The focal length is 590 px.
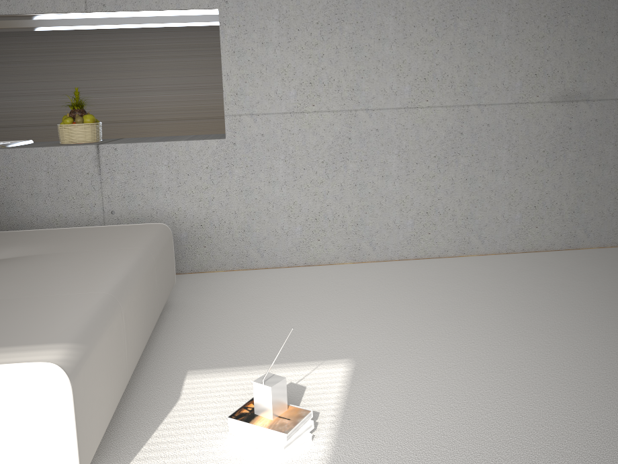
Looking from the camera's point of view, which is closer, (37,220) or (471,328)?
(471,328)

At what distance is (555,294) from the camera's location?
378 centimetres

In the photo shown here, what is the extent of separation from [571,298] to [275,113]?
2.38m

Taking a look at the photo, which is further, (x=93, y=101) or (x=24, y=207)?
(x=93, y=101)

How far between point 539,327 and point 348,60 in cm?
231

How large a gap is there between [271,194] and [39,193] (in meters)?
1.71

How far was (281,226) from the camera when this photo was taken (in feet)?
15.0

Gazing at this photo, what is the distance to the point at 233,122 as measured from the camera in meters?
4.39

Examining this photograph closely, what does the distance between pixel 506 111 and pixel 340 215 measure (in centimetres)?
152

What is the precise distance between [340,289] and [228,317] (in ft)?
2.71

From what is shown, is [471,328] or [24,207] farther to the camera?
[24,207]

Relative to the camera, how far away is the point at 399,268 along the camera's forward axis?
4484mm

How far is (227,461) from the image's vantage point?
2.20 m

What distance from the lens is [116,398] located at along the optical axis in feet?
7.76

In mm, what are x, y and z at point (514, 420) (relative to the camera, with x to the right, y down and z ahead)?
(797, 727, 2386)

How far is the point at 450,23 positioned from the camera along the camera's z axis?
172 inches

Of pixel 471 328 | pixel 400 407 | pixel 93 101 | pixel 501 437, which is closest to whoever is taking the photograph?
pixel 501 437

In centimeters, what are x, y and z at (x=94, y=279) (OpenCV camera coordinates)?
(-95, 21, 266)

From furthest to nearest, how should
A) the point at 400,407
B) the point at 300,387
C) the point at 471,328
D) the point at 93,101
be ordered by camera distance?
the point at 93,101, the point at 471,328, the point at 300,387, the point at 400,407

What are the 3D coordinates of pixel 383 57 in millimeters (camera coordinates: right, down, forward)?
(560, -1312, 4375)

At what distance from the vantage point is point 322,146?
448 centimetres

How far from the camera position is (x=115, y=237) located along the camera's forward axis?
349 centimetres

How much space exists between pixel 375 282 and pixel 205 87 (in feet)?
16.7
